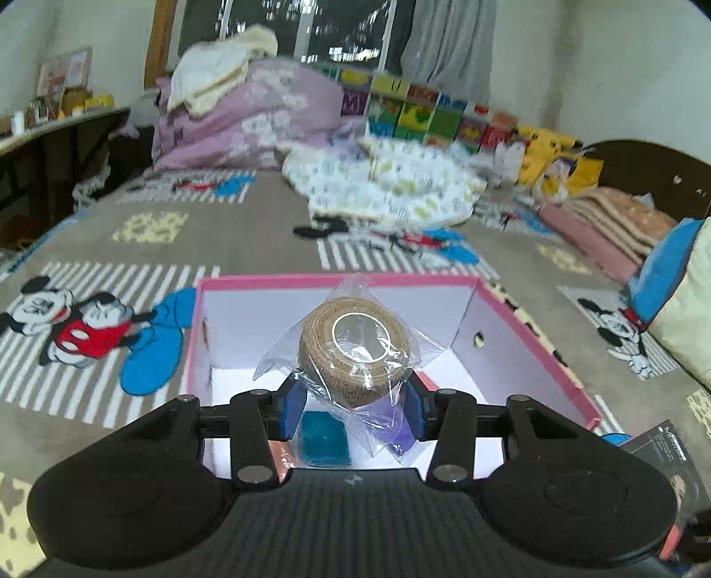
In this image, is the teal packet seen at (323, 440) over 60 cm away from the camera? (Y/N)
N
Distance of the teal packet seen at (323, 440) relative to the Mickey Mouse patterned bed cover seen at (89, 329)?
The distance from the Mickey Mouse patterned bed cover seen at (89, 329) to the teal packet seen at (323, 440) is 30.9 cm.
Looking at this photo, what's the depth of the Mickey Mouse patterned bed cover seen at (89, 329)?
The Mickey Mouse patterned bed cover seen at (89, 329) is at a depth of 30.6 cm.
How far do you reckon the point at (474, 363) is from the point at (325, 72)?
From the point at (474, 363) to the point at (325, 72) it is 148.2 cm.
